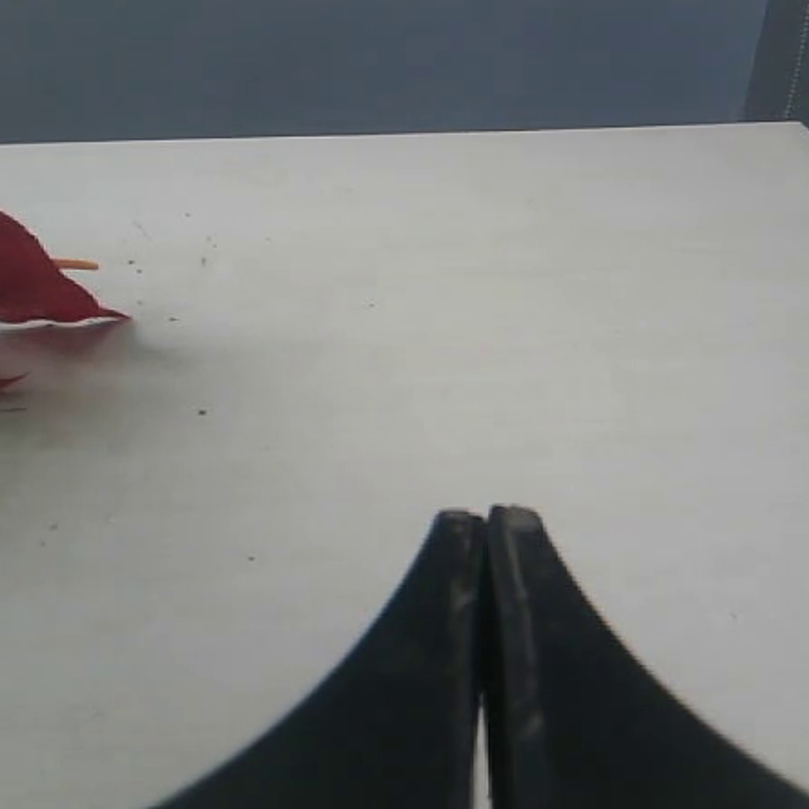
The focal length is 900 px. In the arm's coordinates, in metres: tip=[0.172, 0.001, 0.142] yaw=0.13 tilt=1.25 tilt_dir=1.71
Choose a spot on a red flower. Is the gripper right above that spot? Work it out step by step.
Red flower: pixel (6, 279)
Going straight down, the gripper lands: below the image
Offset right in the image ≈ -0.214 m
Offset up in the image ≈ 0.257 m
Image right, in the arm's axes = (cos(yaw), sin(yaw)) = (cos(0.13), sin(0.13)) = (0.992, 0.130)
Image up, in the arm's axes = (-sin(yaw), cos(yaw)) = (-0.130, 0.992)
Move = offset right × image right + offset up × image up = -0.214 × (0.992, 0.130) + 0.257 × (-0.130, 0.992) = (-0.246, 0.227) m
Goal = tip + move = (0.172, 0.001) + (-0.246, 0.227) = (-0.074, 0.228) m
Length of the move = √((-0.246)² + 0.227²) = 0.335 m
Lined up (within 0.02 m)? 0.335 ≥ 0.02, so no
